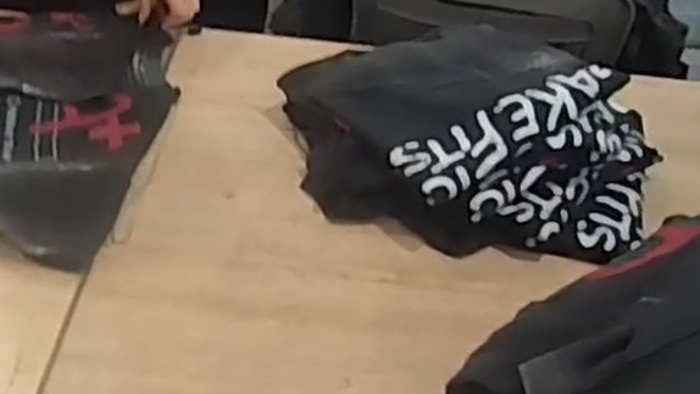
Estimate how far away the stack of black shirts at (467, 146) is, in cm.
96.2
